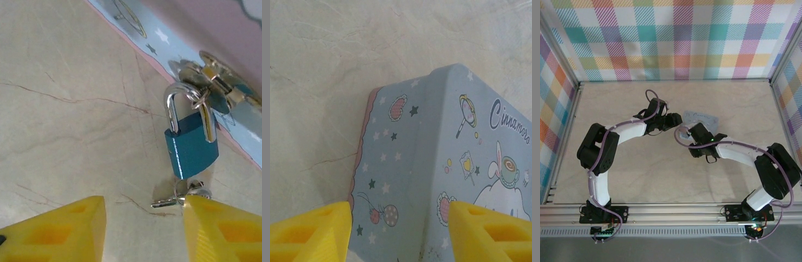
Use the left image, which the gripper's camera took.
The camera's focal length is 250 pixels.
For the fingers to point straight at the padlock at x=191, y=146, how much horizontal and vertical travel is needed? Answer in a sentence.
Relative to where the gripper currently aims, the padlock at x=191, y=146 lies 2.2 centimetres to the right and 0.8 centimetres up.

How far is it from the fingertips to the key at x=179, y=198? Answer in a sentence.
The distance from the fingertips to the key at x=179, y=198 is 4.2 centimetres.

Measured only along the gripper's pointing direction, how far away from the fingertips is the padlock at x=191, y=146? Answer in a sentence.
The forward distance from the fingertips along the tool axis to the padlock at x=191, y=146 is 3.0 centimetres.

